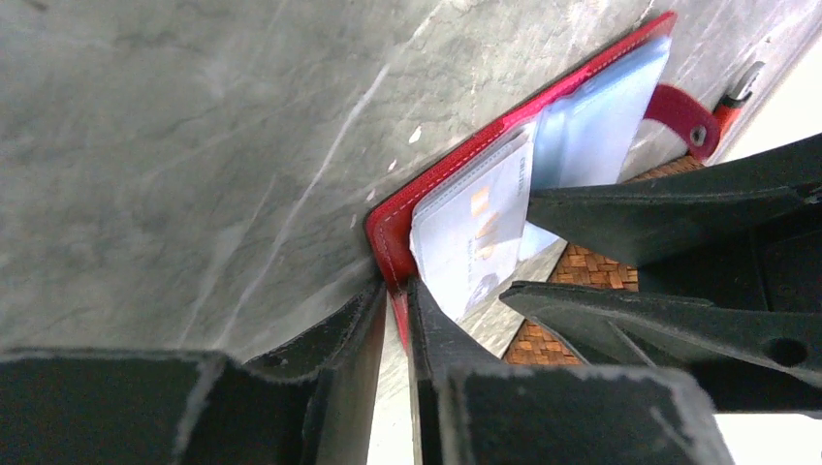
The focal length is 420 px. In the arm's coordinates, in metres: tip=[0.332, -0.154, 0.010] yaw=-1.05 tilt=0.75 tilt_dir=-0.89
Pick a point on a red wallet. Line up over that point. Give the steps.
Red wallet: pixel (675, 108)
Spot straight below the gripper: (392, 284)
Offset right in the image: about 0.157 m
Offset up in the image: about 0.023 m
Image right, in the arm's axes = (cos(yaw), sin(yaw)) = (cos(-1.05), sin(-1.05)) = (0.498, -0.867)
Image up, in the arm's axes = (-sin(yaw), cos(yaw)) = (0.867, 0.498)
Move = offset right * image right + offset up * image up = 0.157 * (0.498, -0.867) + 0.023 * (0.867, 0.498) = (0.098, -0.125) m
New position = tip + move = (0.332, -0.154) + (0.098, -0.125) = (0.430, -0.279) m
Length of the move = sqrt(0.098^2 + (-0.125)^2) = 0.159 m
Already lined up (within 0.02 m)? 0.159 >= 0.02, so no
